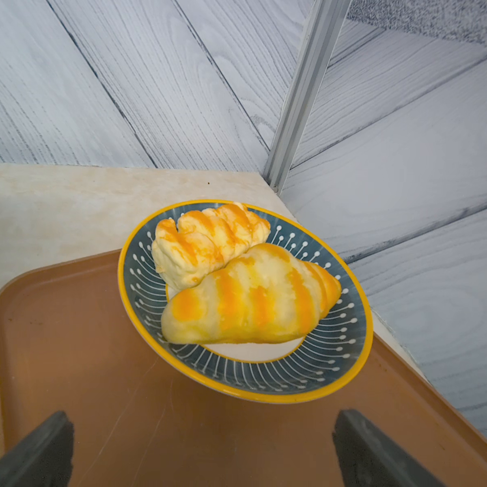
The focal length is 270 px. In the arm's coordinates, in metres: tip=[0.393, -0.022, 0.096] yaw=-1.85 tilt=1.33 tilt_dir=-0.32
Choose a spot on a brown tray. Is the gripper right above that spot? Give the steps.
Brown tray: pixel (159, 430)
Going straight down, the gripper lands at: (184, 480)
Offset right in the picture ≈ -0.017 m
Offset up in the picture ≈ 0.022 m
Picture right, in the arm's axes = (cos(yaw), sin(yaw)) = (cos(-1.85), sin(-1.85)) = (-0.276, -0.961)
Picture up, in the arm's axes = (-sin(yaw), cos(yaw)) = (0.961, -0.276)
Move = offset right · picture right + offset up · picture up = -0.017 · (-0.276, -0.961) + 0.022 · (0.961, -0.276) = (0.026, 0.010) m
Goal = tip + move = (0.393, -0.022) + (0.026, 0.010) = (0.419, -0.012) m
Distance to move = √(0.026² + 0.010²) = 0.028 m
Lined up (within 0.02 m)? 0.028 ≥ 0.02, so no
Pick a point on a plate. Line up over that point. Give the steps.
Plate: pixel (297, 371)
Going straight down, the gripper lands at: (184, 480)
Offset right in the picture ≈ 0.070 m
Offset up in the picture ≈ 0.056 m
Picture right, in the arm's axes = (cos(yaw), sin(yaw)) = (cos(-1.85), sin(-1.85)) = (-0.276, -0.961)
Picture up, in the arm's axes = (-sin(yaw), cos(yaw)) = (0.961, -0.276)
Move = offset right · picture right + offset up · picture up = 0.070 · (-0.276, -0.961) + 0.056 · (0.961, -0.276) = (0.034, -0.083) m
Goal = tip + move = (0.393, -0.022) + (0.034, -0.083) = (0.427, -0.105) m
Distance to move = √(0.034² + (-0.083)²) = 0.090 m
Lined up already (within 0.02 m)? 0.090 ≥ 0.02, so no
